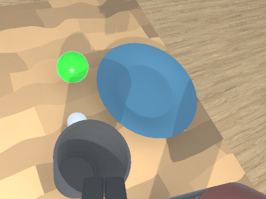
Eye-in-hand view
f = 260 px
Prompt: distance camera the cup near [88, 155]
Response: 30.9 cm

Prompt: How big is the depth gap between the plate near [146, 91] and the ball near [72, 66]?
Response: 7.5 cm

Prompt: How far is the cup near [88, 155] away from the plate near [146, 91]?
Response: 14.9 cm

Prompt: Tell me the distance between the camera and pixel [166, 67].
Response: 43.9 cm

